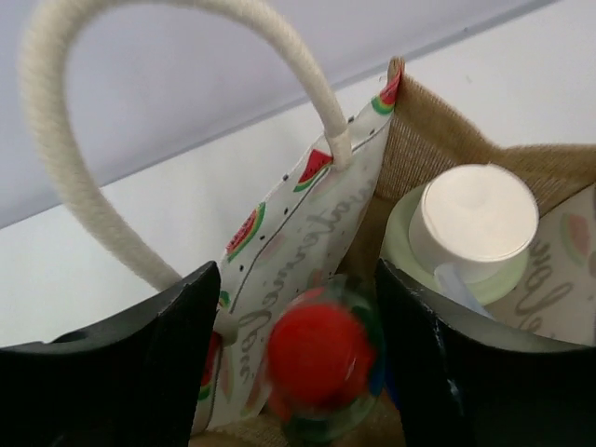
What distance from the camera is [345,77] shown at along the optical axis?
0.386 m

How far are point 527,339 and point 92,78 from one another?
0.327 m

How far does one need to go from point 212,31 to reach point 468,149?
22.3cm

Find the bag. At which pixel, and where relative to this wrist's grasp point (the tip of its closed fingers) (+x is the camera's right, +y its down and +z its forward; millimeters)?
(419, 140), offset (70, -67, 59)

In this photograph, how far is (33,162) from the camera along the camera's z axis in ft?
1.068

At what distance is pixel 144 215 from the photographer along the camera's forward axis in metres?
0.347

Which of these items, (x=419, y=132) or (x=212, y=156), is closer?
(x=419, y=132)

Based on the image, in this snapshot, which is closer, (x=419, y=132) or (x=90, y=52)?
(x=419, y=132)

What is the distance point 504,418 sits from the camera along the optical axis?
6.3 cm

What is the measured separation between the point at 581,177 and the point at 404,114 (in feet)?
0.294

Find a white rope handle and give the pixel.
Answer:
(78,191)

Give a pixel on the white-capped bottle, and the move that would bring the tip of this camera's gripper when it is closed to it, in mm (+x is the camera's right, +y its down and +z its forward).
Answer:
(475, 223), offset (71, -19, -5)

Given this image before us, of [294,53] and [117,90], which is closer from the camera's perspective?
[294,53]

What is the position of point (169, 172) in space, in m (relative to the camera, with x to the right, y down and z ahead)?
(-0.132, -0.054, 0.364)

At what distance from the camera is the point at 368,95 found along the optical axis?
0.369 metres

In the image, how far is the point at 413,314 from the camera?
10.6cm

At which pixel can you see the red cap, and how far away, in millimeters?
[321,358], 119 millimeters

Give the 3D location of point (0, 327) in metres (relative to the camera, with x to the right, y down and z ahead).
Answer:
(-0.267, 0.089, 0.320)

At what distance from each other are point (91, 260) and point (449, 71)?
1.293 ft

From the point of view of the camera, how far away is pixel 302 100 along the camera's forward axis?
38.2 cm

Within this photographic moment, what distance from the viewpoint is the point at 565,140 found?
320mm
